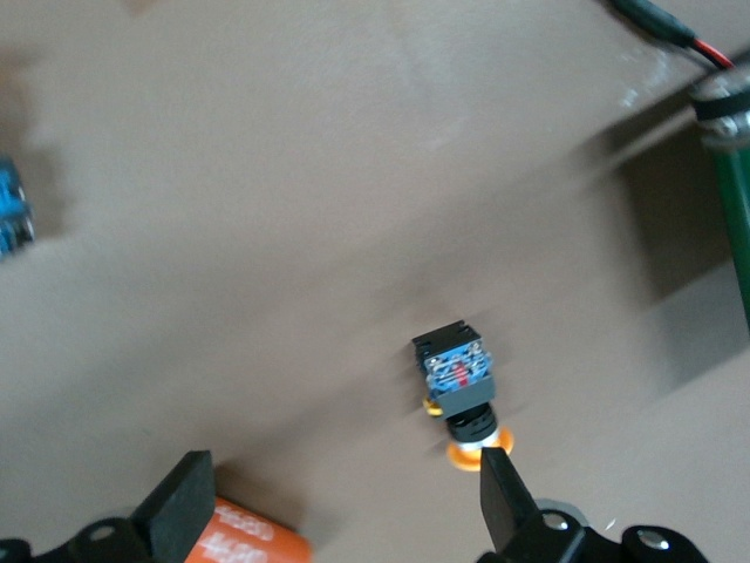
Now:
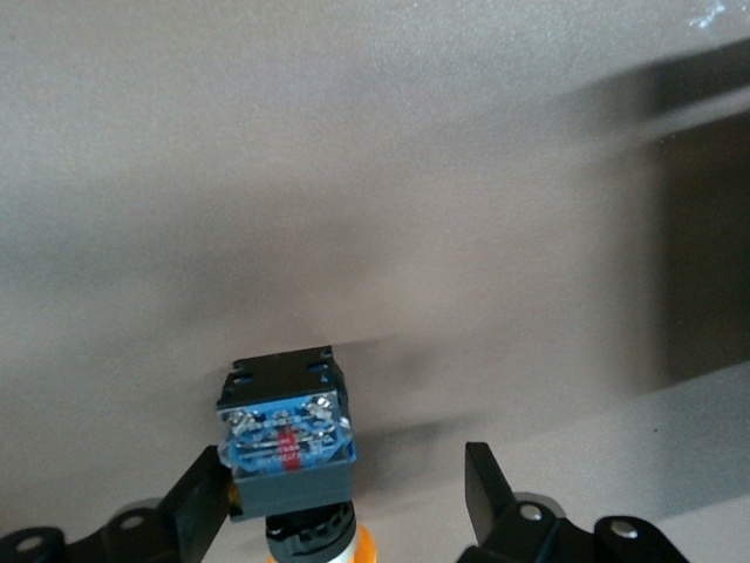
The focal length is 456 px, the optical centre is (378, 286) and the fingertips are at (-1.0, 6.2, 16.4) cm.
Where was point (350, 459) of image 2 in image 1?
[493, 374]
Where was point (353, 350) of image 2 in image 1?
[476, 318]
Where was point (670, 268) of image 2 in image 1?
[643, 232]
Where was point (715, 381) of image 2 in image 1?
[689, 292]
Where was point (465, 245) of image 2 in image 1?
[527, 246]
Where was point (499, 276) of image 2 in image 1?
[549, 258]
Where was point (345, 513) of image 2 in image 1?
[491, 409]
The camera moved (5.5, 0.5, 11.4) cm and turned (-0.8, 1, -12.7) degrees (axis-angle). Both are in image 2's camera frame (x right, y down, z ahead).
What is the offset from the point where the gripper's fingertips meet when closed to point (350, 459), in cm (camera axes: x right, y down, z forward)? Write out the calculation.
Match in image 1: (493, 374)
Lens distortion: small
With the camera's turn undone = (493, 374) rotated by (0.8, -1, 12.7) degrees = (463, 389)
Shift in x = 463 - 350 = 113 px
Pixels from centre = 463 - 378 = 85 px
Depth = (focal length × move right - pixels from centre × move ahead) / shift = (456 × 5.5 - 85 × 11.4) / 113 = (2508 - 969) / 113 = 1539 / 113 = 13.6 cm
Right of the camera = (x - centre x) × depth / focal length = (350 - 378) × 13.6 / 456 = -0.8 cm
Down from the camera = (y - centre y) × depth / focal length = (459 - 286) × 13.6 / 456 = 5.2 cm
From the fingertips = (right, down, depth) - fingertips = (-0.8, 5.2, 13.6) - (-1.0, 6.2, 16.4) = (0.2, -1.0, -2.8) cm
Between the fingers? maybe
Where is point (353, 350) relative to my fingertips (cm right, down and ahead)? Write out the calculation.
Match in image 1: (476, 318)
Lens distortion: small
With the camera's turn undone = (476, 318) rotated by (0.8, -1, 12.7) degrees = (459, 331)
Shift in x = 459 - 353 = 106 px
Pixels from centre = 459 - 378 = 81 px
Depth = (focal length × move right - pixels from centre × move ahead) / shift = (456 × 5.5 - 81 × 11.4) / 106 = (2508 - 923.4) / 106 = 1584.6 / 106 = 14.9 cm
Right of the camera = (x - centre x) × depth / focal length = (353 - 378) × 14.9 / 456 = -0.8 cm
Down from the camera = (y - centre y) × depth / focal length = (350 - 286) × 14.9 / 456 = 2.1 cm
From the fingertips = (right, down, depth) - fingertips = (-0.8, 2.1, 14.9) - (-1.0, 6.2, 16.4) = (0.2, -4.1, -1.5) cm
Between the fingers? no
